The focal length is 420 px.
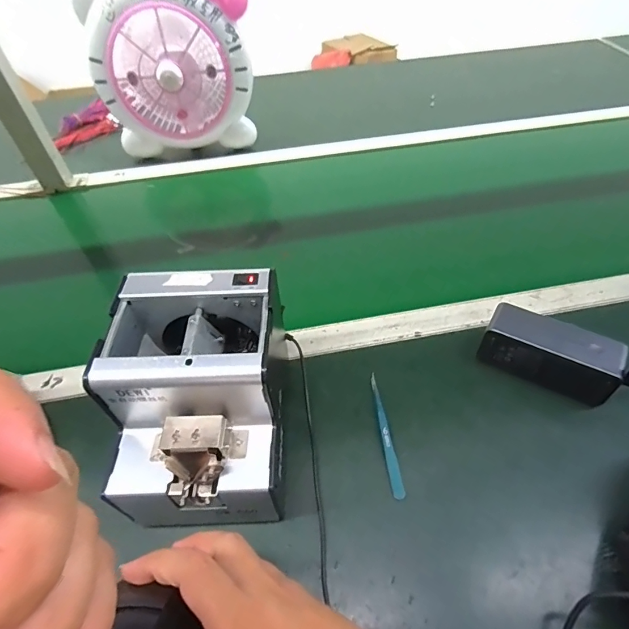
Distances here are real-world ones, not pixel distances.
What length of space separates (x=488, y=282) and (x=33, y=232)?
0.780 metres

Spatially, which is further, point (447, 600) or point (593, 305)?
point (593, 305)

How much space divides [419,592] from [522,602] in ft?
0.270

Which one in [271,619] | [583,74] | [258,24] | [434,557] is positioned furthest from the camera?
[258,24]

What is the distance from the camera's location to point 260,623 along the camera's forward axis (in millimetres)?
213

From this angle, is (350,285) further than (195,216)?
No

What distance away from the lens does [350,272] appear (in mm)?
565

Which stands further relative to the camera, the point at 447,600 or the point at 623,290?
the point at 623,290

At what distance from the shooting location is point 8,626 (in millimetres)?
94

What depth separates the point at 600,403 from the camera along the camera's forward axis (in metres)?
0.406

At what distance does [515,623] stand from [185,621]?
0.256 m

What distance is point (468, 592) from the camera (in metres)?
0.321

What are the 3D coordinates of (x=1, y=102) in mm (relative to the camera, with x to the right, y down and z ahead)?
(-470, -316, 674)

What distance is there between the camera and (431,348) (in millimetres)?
480

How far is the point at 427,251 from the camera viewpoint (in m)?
0.571

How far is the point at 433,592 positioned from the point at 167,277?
0.338 m

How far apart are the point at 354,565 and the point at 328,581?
0.081ft

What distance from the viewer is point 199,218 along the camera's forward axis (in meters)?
0.910

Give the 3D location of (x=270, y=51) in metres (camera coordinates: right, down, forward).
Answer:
(-0.215, -1.323, 2.227)

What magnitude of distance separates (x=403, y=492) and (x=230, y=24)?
29.02 inches

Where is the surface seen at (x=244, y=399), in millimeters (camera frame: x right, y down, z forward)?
(-57, 70, 343)

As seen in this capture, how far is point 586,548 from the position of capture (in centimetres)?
33.7

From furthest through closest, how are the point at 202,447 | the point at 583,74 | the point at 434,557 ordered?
1. the point at 583,74
2. the point at 434,557
3. the point at 202,447
